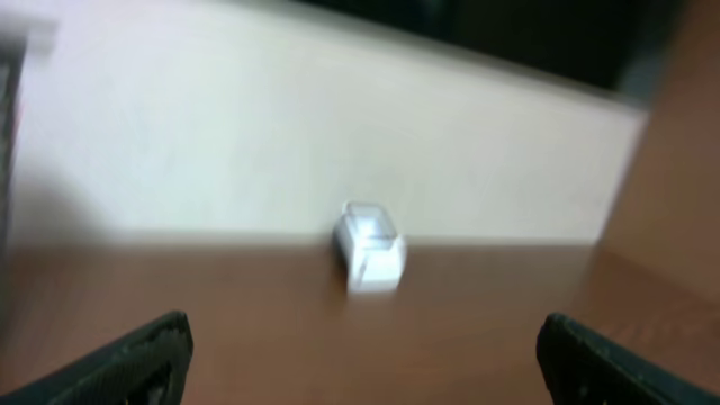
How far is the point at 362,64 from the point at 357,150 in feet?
0.463

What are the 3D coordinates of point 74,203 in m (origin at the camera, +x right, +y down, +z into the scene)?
(-0.402, 0.000, 0.506)

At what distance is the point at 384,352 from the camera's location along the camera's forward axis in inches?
16.84

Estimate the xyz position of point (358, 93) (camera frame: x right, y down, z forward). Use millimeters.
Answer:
(-7, -181, 607)

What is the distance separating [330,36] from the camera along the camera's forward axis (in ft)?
1.835

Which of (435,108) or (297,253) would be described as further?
(435,108)

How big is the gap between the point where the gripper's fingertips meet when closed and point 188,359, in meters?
0.046

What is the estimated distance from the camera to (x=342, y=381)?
0.371 m

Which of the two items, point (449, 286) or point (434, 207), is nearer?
point (449, 286)

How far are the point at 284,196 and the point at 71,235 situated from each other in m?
0.307

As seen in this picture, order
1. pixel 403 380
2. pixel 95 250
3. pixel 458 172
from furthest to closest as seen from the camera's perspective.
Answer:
pixel 458 172 > pixel 95 250 > pixel 403 380

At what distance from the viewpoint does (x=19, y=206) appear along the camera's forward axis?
48.2 centimetres

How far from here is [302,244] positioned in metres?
0.657

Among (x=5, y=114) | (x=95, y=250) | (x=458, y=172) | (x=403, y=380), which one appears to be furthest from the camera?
(x=458, y=172)

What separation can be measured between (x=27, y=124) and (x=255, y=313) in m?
0.374

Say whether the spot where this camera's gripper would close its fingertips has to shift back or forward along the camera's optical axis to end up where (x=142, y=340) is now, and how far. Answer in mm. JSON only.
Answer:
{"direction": "back", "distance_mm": 19}

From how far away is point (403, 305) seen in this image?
53.3cm

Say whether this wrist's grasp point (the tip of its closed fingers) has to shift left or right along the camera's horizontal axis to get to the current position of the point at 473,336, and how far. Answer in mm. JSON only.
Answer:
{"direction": "right", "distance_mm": 150}

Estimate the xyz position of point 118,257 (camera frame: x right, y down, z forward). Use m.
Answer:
(-0.337, 0.075, 0.501)

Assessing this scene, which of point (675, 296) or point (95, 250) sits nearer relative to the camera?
point (95, 250)

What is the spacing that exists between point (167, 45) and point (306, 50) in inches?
7.48

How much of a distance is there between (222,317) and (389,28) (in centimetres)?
49.3

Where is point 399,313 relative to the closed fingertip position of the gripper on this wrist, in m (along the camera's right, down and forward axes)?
(0.053, 0.121, 0.417)

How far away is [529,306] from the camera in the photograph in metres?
0.608

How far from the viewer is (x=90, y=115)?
18.81 inches

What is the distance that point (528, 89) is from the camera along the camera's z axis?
0.740m

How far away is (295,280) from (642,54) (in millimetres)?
923
